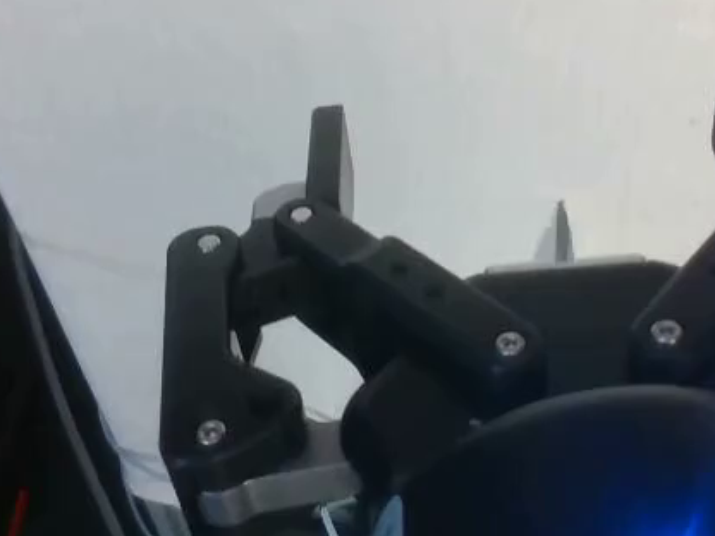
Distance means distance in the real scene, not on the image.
Going straight from pixel (158, 289) to pixel (678, 38) covers 16.2 inches.
Straight-line distance, pixel (95, 198) to pixel (47, 526): 35.5 inches.
The distance between the lens and pixel (385, 107) is 25.6 inches.
The distance from the camera to pixel (95, 198) is 28.5 inches.
The camera sees pixel (31, 188) at a depth of 28.4 inches.
Pixel (678, 38) sits 23.4 inches from the camera.
Pixel (440, 198) has a depth from the camera of 27.7 inches.
The estimated depth of pixel (47, 526) from the camera is 58.7 inches.
